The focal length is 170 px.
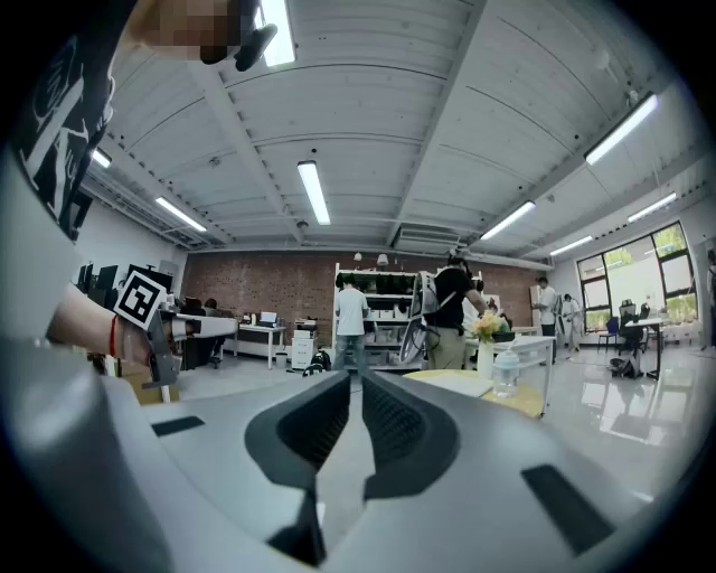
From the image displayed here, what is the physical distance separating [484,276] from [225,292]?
21.582ft

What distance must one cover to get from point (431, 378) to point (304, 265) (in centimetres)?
353.8

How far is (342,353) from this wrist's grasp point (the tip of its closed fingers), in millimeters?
2473

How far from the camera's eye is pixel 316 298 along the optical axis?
356.3 centimetres

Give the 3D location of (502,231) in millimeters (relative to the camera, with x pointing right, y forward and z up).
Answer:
(3200, 3055, 1282)

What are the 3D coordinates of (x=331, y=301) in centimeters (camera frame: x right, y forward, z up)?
(-63.7, 356.4, -30.0)

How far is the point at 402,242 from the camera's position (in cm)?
342.1

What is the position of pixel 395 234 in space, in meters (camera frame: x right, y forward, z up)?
(0.732, 3.498, 1.146)

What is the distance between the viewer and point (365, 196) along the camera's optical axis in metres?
2.53

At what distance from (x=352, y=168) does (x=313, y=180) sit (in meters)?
0.62

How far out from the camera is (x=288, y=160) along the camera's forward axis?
1.78 metres

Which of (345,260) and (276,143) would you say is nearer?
(276,143)

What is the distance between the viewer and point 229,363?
97.34 inches

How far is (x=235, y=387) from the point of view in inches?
64.64

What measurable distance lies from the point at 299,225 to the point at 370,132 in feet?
5.85

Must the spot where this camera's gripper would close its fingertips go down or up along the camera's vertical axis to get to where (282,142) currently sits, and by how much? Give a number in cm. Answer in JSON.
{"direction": "up", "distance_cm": 174.8}

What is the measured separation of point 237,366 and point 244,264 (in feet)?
7.83

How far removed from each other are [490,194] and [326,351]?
382.9cm

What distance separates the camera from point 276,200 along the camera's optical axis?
2351 millimetres

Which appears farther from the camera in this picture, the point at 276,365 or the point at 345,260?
the point at 345,260

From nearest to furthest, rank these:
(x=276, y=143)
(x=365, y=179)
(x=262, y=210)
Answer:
(x=276, y=143) → (x=365, y=179) → (x=262, y=210)

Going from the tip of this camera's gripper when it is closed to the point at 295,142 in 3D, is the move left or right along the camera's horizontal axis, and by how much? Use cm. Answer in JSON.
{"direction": "left", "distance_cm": 75.7}

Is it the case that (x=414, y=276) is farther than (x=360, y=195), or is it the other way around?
(x=414, y=276)

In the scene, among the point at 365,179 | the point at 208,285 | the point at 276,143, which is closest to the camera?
the point at 276,143

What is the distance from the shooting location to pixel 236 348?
2.96 meters

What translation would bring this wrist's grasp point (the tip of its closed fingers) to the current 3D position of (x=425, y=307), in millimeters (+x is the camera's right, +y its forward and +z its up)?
(552, 1269, -113)

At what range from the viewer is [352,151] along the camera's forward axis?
1.71m
